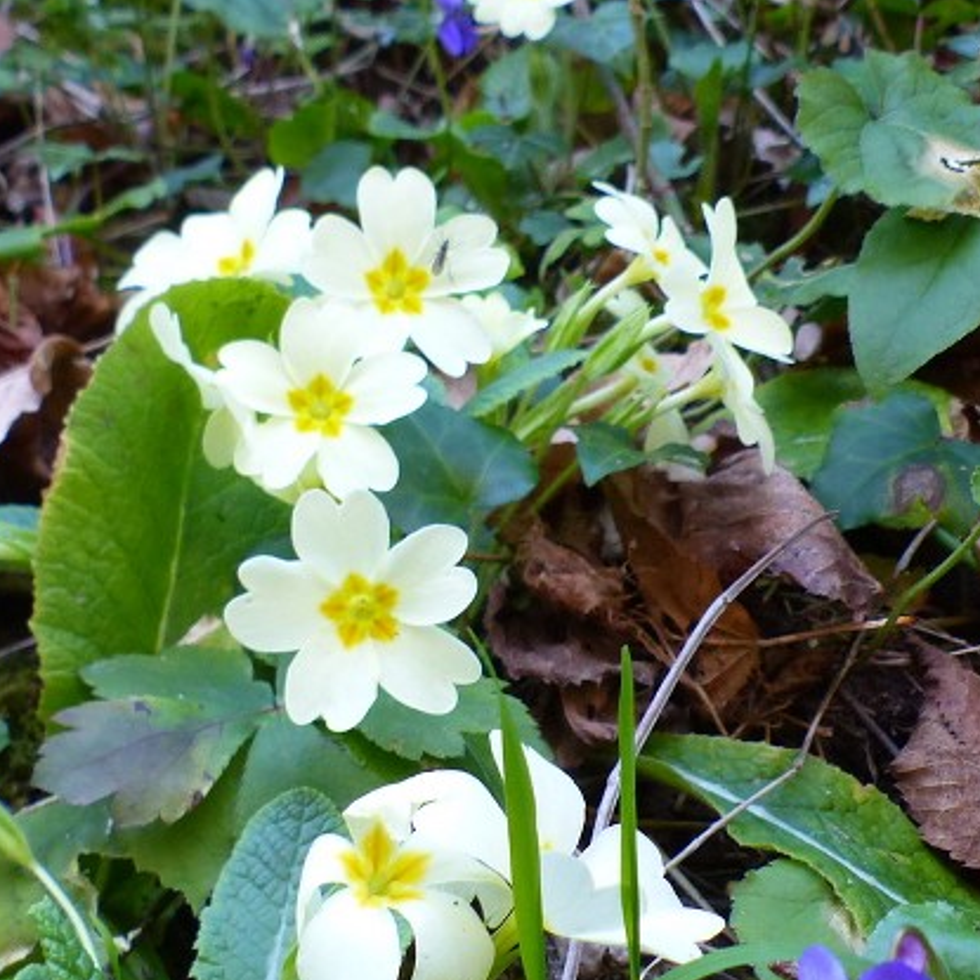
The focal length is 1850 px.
Question: What's the distance between the primrose leaf at (147, 499) and the surface at (794, 600) in cm? No need to be exact.
Answer: 10cm

Question: If you measured straight from the surface at (867, 102) to the surface at (461, 912) with a ruler, what would you get in cm? No need to be exact.
Answer: 17cm

Question: At what distance from the camera does the surface at (794, 600) appear in cm? No need to be exact.
Answer: 30cm

Question: Depth to the primrose leaf at (147, 499), please. Use cm. No need to be exact.
Answer: 29cm

Question: what depth is the surface at (461, 912) at
Use cm. No need to be exact.
Answer: 21cm

Question: How far off is the surface at (867, 102) from whoever took this picture in cm? No need to be exact.
Answer: 32cm

